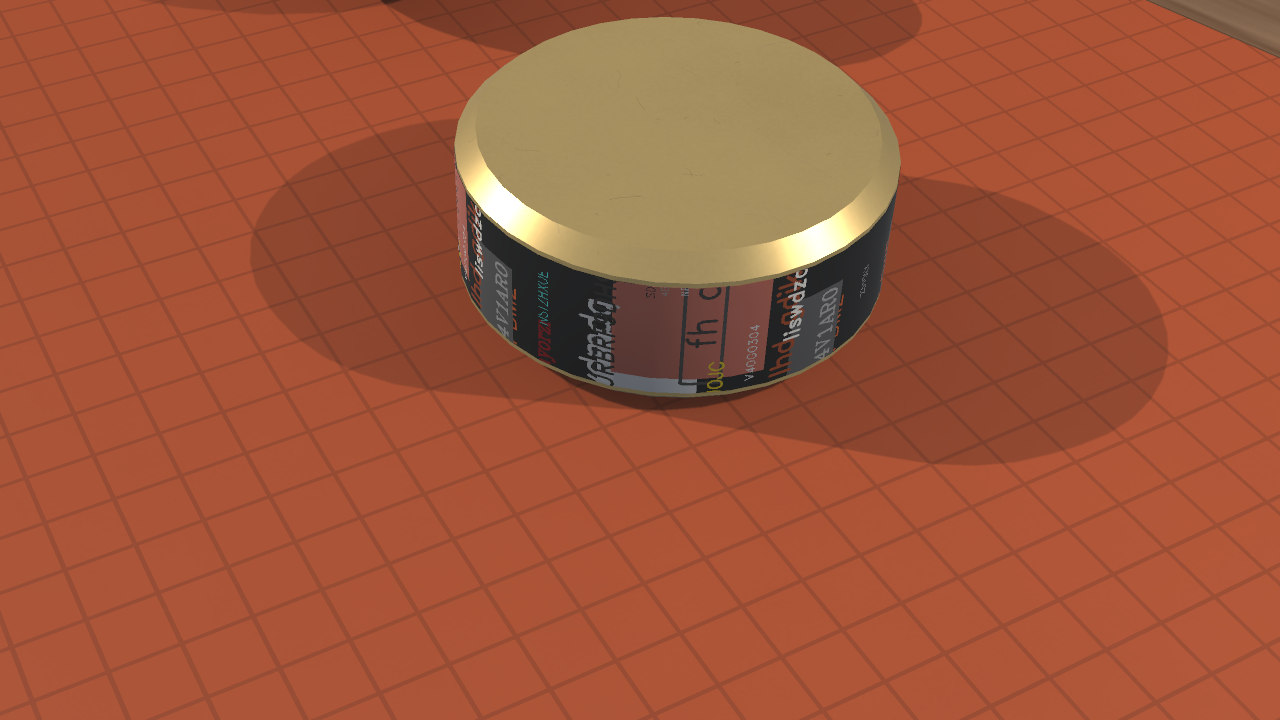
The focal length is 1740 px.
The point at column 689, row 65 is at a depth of 34.5 centimetres.
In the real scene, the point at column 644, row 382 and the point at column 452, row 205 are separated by 7.3 centimetres, point to point.
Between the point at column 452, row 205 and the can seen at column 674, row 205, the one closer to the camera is the can seen at column 674, row 205.
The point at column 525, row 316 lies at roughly 32.0 centimetres from the camera.
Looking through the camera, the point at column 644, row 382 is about 31.7 centimetres away.
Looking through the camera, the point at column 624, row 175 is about 31.7 centimetres away.
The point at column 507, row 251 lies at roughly 31.3 centimetres from the camera.
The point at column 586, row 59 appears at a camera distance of 34.6 centimetres.
